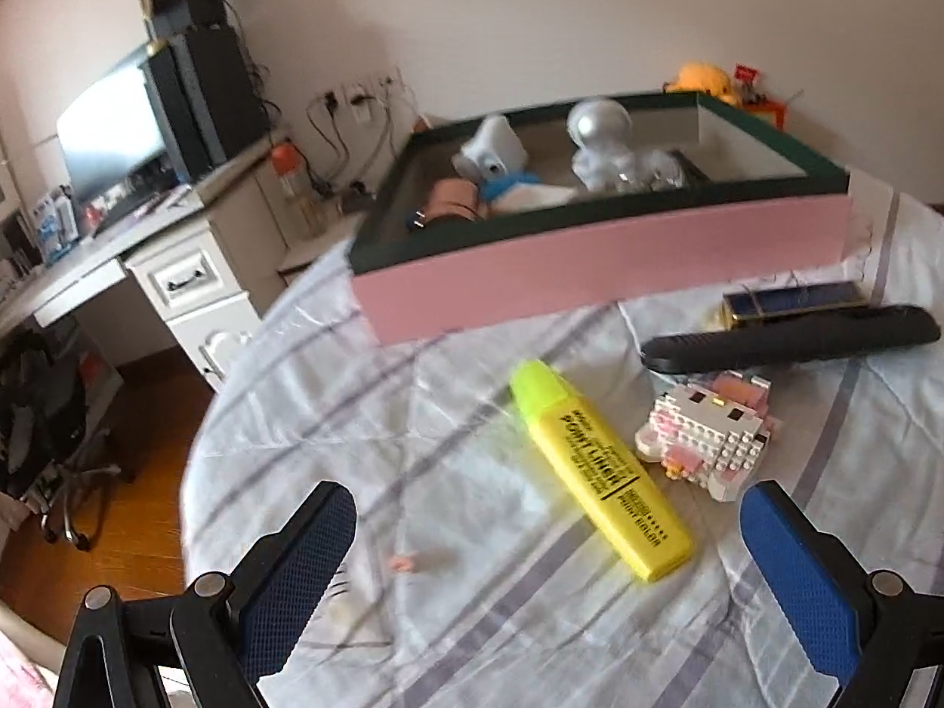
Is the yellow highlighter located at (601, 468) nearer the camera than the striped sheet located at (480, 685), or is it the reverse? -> The striped sheet
